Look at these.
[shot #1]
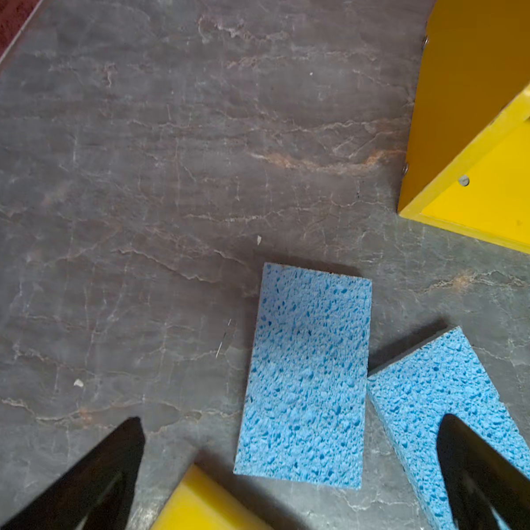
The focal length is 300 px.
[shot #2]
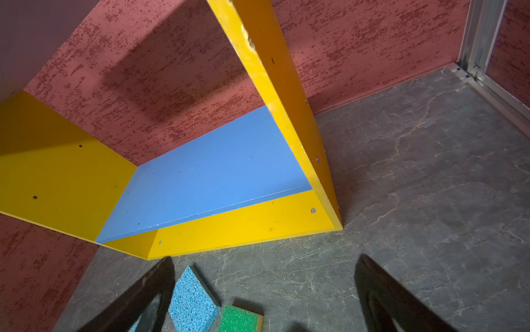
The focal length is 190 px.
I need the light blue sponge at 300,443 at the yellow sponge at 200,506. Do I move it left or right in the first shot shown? left
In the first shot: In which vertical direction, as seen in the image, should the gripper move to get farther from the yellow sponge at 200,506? up
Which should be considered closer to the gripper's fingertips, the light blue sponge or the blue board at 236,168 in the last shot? the blue board
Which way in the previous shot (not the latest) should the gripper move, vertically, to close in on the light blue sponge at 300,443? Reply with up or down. down
